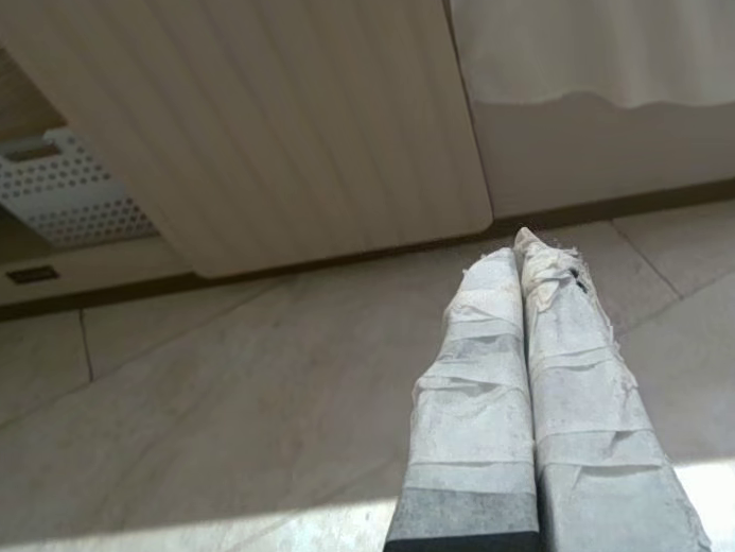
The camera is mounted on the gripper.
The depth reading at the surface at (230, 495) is 824mm.
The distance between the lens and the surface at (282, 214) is 877mm.
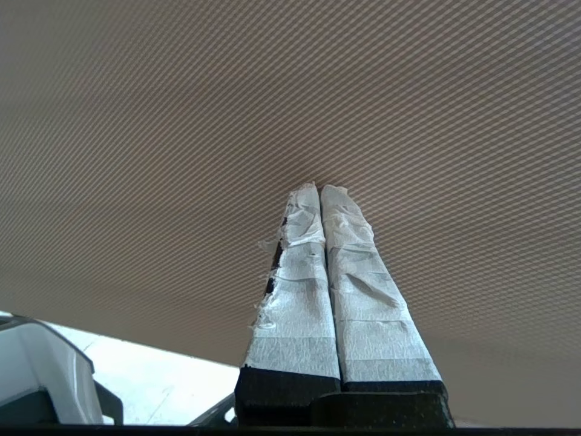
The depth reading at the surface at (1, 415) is 485mm.
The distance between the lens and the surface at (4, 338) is 492mm.
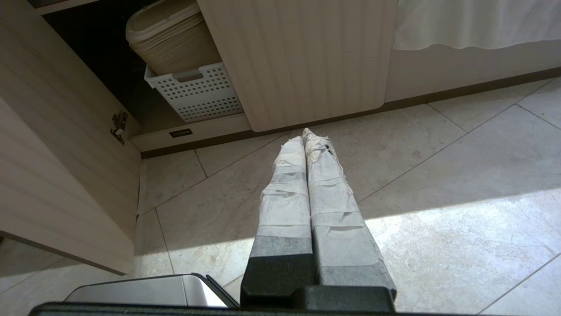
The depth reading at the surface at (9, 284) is 825mm.
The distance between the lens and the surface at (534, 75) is 847mm.
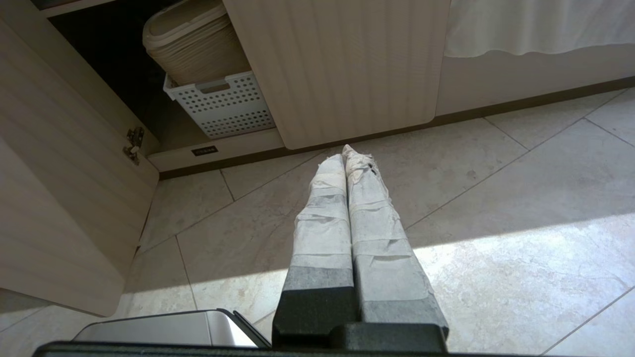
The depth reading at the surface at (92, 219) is 713mm.
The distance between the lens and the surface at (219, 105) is 854mm.
